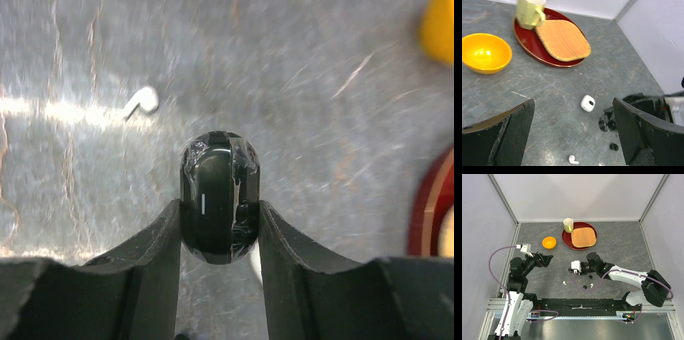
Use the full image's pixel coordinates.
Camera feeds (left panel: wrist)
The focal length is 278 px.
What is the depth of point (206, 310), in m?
0.224
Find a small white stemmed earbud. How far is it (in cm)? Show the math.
Position in the image: (143, 102)
Endpoints: (125, 105), (158, 97)
Size in the image = sqrt((158 - 125)^2 + (105 - 97)^2) = 34 px
Real size: about 2.6 cm
Distance = focal length * real size / size in the image = 278 * 2.6 / 34 = 21.3 cm
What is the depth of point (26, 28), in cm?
20.4
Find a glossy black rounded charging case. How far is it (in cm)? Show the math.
Position in the image: (219, 202)
Endpoints: (219, 131), (219, 264)
Size in the image = 264 - 131 = 133 px
Real size: about 6.6 cm
Distance = focal length * real size / size in the image = 278 * 6.6 / 133 = 13.8 cm
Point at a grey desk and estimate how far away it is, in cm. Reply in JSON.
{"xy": [319, 106], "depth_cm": 27.0}
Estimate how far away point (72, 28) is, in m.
0.213
